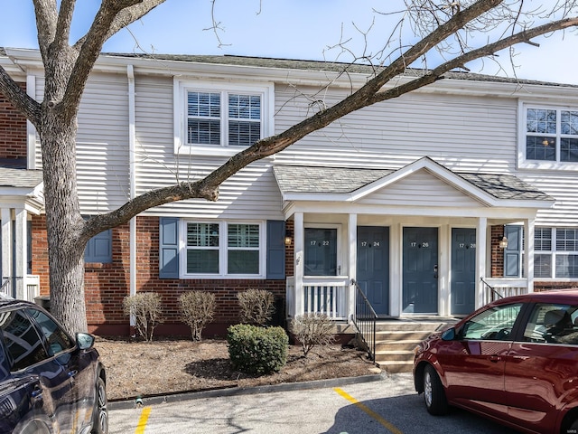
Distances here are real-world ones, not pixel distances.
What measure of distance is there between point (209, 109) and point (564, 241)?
9392 mm

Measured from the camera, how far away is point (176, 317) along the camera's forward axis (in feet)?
35.0

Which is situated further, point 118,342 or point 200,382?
point 118,342

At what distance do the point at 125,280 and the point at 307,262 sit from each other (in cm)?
407

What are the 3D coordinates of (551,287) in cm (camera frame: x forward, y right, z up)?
(1227, 658, -178)

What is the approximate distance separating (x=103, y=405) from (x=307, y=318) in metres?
4.21

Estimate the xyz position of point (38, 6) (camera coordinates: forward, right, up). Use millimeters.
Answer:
(7551, -3867, 3240)

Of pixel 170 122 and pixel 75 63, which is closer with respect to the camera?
pixel 75 63

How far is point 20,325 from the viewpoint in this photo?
3.65 m

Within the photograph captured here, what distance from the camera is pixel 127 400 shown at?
272 inches

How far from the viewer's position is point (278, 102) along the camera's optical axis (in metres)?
11.3

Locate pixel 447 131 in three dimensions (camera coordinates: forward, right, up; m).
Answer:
(11.90, 3.85, 2.07)

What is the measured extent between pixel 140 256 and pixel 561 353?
8.56 metres

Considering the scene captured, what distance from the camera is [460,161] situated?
11.9 m

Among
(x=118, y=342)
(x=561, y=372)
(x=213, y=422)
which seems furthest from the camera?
(x=118, y=342)

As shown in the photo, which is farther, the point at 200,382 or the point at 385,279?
the point at 385,279

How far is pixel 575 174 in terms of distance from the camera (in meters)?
12.3

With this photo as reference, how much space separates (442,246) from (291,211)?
399 cm

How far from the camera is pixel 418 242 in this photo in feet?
38.2

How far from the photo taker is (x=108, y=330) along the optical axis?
10.5 m

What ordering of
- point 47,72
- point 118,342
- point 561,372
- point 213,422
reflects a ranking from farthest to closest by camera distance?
point 118,342, point 47,72, point 213,422, point 561,372

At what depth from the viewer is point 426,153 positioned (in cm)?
1179

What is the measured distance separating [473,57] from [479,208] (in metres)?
4.55
